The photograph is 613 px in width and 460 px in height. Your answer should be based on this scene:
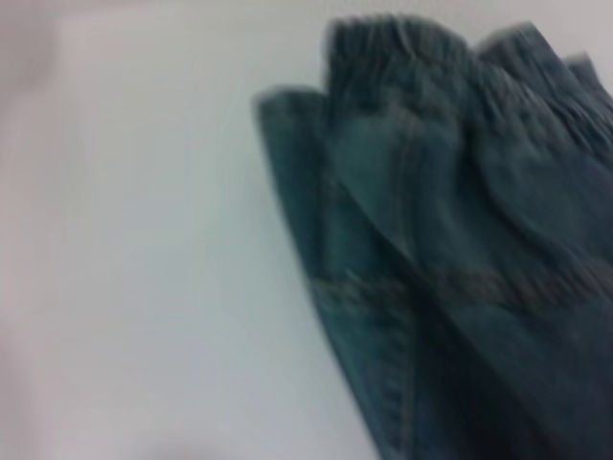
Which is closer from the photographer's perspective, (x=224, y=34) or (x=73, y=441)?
(x=73, y=441)

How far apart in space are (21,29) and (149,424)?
0.877ft

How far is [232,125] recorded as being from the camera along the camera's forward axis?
1.071ft

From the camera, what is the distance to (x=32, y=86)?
35.0cm

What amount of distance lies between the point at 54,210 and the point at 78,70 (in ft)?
0.312

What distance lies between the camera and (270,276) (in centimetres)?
28.4

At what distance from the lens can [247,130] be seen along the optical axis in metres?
0.324

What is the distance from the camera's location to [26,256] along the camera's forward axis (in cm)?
30.1

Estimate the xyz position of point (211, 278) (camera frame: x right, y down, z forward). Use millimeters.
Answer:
(-50, 23, 287)

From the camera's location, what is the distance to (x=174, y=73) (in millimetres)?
346

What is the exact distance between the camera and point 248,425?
25.1 cm

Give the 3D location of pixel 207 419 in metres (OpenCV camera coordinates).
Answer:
(-0.046, 0.082, 0.254)

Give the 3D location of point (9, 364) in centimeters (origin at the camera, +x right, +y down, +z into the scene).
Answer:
(-14.3, 6.3, 27.6)

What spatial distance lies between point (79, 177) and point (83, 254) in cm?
4.7

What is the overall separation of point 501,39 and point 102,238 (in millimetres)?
247

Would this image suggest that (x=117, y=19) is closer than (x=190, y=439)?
No

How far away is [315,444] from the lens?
9.65 inches

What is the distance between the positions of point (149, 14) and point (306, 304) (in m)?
0.218

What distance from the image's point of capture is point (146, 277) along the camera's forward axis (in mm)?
290

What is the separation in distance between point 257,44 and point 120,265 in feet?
0.509
